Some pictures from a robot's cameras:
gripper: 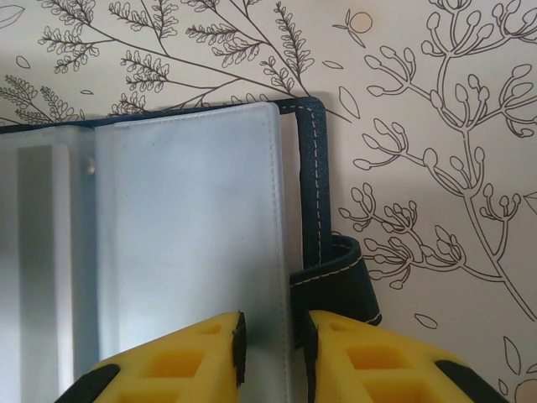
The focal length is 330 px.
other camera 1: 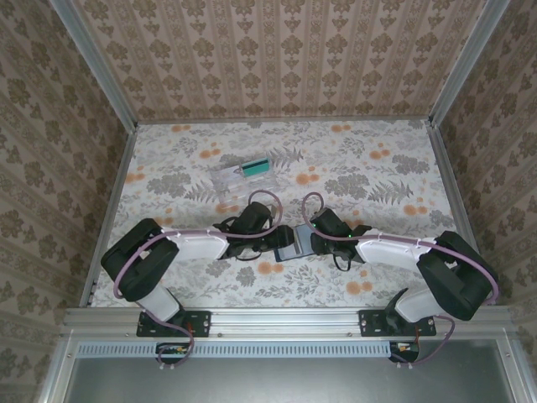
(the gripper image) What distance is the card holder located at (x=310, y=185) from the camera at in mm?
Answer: around 98 millimetres
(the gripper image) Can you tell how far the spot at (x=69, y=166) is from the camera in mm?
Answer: around 104 millimetres
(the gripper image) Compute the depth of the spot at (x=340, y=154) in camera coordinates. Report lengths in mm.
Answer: around 101 millimetres
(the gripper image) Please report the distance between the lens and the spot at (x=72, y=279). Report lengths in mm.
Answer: around 102 millimetres
